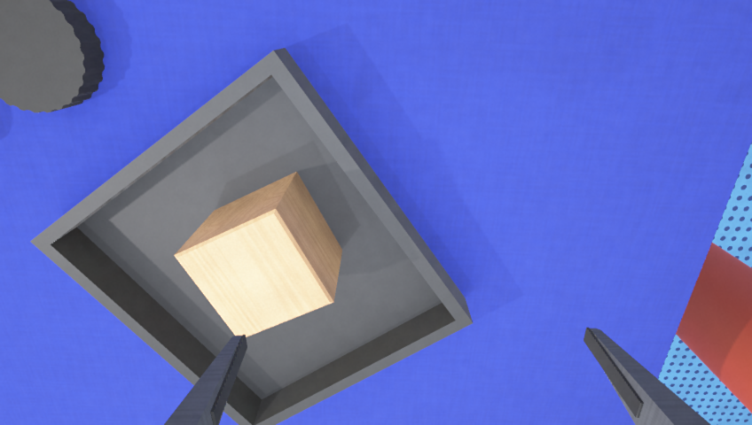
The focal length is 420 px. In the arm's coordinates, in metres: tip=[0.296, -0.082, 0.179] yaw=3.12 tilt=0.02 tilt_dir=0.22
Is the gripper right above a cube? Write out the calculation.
Cube: at (264, 258)
Where the gripper would land: (397, 181)
Gap right in the picture ≈ -0.057 m
Gap up in the picture ≈ -0.014 m
Picture right, in the arm's axes = (cos(yaw), sin(yaw)) = (cos(3.12), sin(3.12)) = (-1.000, 0.022)
Picture up, in the arm's axes = (-sin(yaw), cos(yaw)) = (-0.022, -1.000)
Move = gap right * picture right + gap up * picture up = -0.057 * (-1.000, 0.022) + (-0.014) * (-0.022, -1.000) = (0.057, 0.013) m
Goal = tip + move = (0.296, -0.082) + (0.057, 0.013) = (0.353, -0.069) m
Length of the move = sqrt(0.057^2 + 0.013^2) = 0.058 m
Lined up (within 0.02 m)? 0.058 >= 0.02, so no
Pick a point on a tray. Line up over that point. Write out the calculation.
Tray: at (222, 173)
Where the gripper would land: (397, 181)
Gap right in the picture ≈ -0.088 m
Gap up in the picture ≈ 0.006 m
Picture right, in the arm's axes = (cos(yaw), sin(yaw)) = (cos(3.12), sin(3.12)) = (-1.000, 0.022)
Picture up, in the arm's axes = (-sin(yaw), cos(yaw)) = (-0.022, -1.000)
Move = gap right * picture right + gap up * picture up = -0.088 * (-1.000, 0.022) + 0.006 * (-0.022, -1.000) = (0.088, -0.008) m
Goal = tip + move = (0.296, -0.082) + (0.088, -0.008) = (0.384, -0.090) m
Length of the move = sqrt(0.088^2 + (-0.008)^2) = 0.088 m
Lined up to begin with (within 0.02 m)? 0.088 >= 0.02, so no
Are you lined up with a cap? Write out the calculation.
Cap: at (47, 55)
Where the gripper would land: (397, 181)
Gap right in the picture ≈ -0.149 m
Gap up in the picture ≈ 0.064 m
Picture right, in the arm's axes = (cos(yaw), sin(yaw)) = (cos(3.12), sin(3.12)) = (-1.000, 0.022)
Picture up, in the arm's axes = (-sin(yaw), cos(yaw)) = (-0.022, -1.000)
Move = gap right * picture right + gap up * picture up = -0.149 * (-1.000, 0.022) + 0.064 * (-0.022, -1.000) = (0.148, -0.067) m
Goal = tip + move = (0.296, -0.082) + (0.148, -0.067) = (0.444, -0.149) m
Length of the move = sqrt(0.148^2 + (-0.067)^2) = 0.162 m
Lined up (within 0.02 m)? 0.162 >= 0.02, so no
